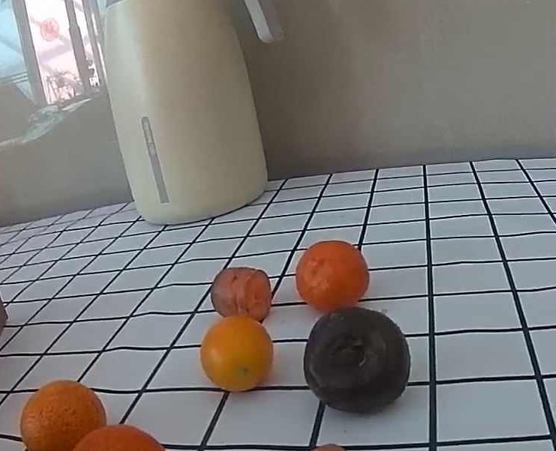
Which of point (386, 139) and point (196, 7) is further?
point (386, 139)

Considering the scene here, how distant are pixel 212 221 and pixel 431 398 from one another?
317 mm

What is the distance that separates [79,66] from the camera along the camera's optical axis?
634 millimetres

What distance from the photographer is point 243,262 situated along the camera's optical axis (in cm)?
39.7

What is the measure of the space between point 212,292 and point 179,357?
0.042 m

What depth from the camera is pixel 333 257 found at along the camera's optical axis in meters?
0.293

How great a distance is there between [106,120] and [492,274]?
49.9 centimetres

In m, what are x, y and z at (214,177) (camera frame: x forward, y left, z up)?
(0.498, 0.057, 0.043)

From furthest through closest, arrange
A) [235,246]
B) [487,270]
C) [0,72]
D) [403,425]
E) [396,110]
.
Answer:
[0,72]
[396,110]
[235,246]
[487,270]
[403,425]

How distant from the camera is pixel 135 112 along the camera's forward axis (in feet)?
1.589

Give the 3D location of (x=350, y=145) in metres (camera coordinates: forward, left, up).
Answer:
(0.590, -0.076, 0.086)

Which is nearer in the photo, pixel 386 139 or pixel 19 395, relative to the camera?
pixel 19 395

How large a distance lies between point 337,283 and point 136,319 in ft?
0.448

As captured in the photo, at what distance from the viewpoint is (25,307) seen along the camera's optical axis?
40.8 centimetres

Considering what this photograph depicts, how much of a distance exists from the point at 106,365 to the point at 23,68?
0.510 metres

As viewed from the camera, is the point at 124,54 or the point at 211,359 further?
the point at 124,54

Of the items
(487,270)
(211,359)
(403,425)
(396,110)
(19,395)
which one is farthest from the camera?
(396,110)

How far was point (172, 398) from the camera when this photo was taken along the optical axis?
0.255 metres

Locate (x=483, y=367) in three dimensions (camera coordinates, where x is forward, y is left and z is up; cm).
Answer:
(22.9, -9.1, -6.1)

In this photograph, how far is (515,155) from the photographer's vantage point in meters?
0.549

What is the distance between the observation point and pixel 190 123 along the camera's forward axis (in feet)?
1.575

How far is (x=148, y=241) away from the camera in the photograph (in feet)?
1.596

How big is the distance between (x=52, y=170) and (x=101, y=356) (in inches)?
17.82
